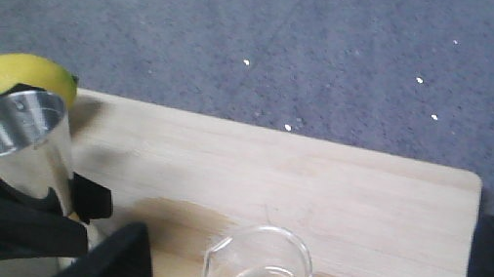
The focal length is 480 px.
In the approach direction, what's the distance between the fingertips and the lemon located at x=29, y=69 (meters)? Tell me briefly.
The approach depth from the fingertips to the lemon located at x=29, y=69 is about 0.240 m.

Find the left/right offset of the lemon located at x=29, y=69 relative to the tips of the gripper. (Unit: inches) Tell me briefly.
Measured left/right from the fingertips, the lemon located at x=29, y=69 sits 7.9 in to the left.

